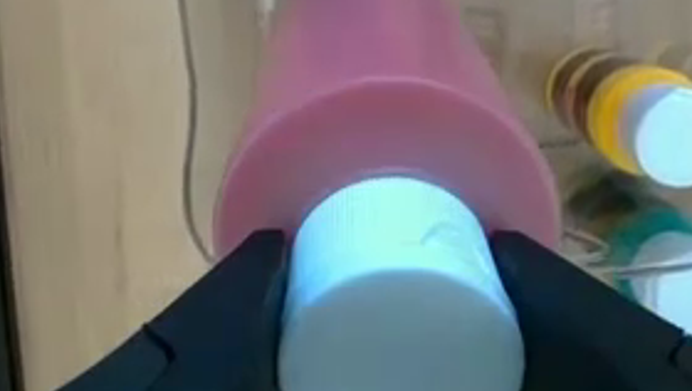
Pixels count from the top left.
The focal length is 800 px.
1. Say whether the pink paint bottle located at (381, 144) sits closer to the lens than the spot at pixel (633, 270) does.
yes
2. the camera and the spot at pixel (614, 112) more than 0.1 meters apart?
yes
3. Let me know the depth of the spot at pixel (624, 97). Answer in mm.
243 millimeters
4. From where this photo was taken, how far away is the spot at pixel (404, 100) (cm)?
10.4 centimeters
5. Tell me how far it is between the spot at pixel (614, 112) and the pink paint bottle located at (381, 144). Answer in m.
0.159 meters
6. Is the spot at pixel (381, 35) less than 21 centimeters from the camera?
yes
